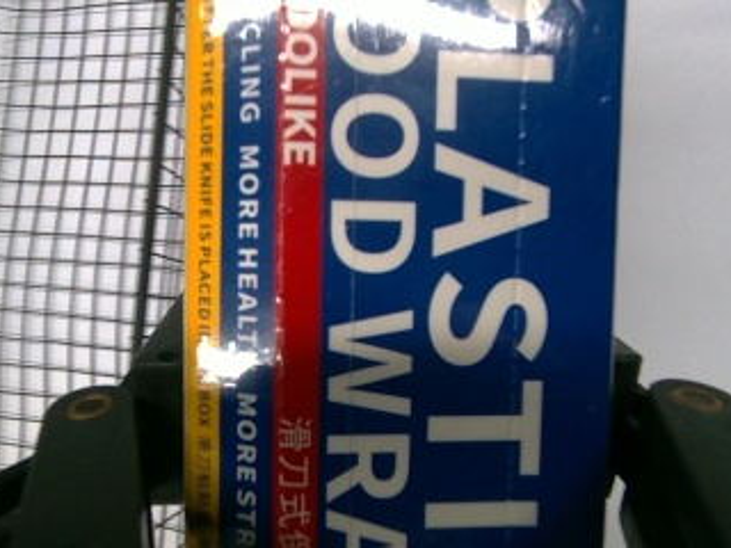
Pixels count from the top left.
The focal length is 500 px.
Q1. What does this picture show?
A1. A gripper is holding a blue box with large white lettering and red and yellow stripes, next to a dark wire mesh.

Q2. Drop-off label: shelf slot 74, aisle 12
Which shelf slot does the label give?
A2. The label gives shelf slot 74.

Q3. How far back from the lens is point (220, 270)?
A3. About 0.053 m

Q4. distance camera the plastic food wrap box at (410, 275)
A4. About 0.054 m

Q5. From the camera's point of view, which is nearer: point (693, 188) or point (359, 517)?
A5. Point (359, 517)

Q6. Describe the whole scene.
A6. A shiny, mostly blue box with printed English and Chinese text fills the middle of the view, held between the dark jaws of a gripper. A dark wire mesh is on the left, and a plain pale surface is visible behind it and on the right.

Q7. Estimate how far from the lens point (44, 71) is.
A7. About 0.241 m

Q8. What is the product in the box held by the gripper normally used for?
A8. It is normally used to cover or wrap food to keep it fresh.

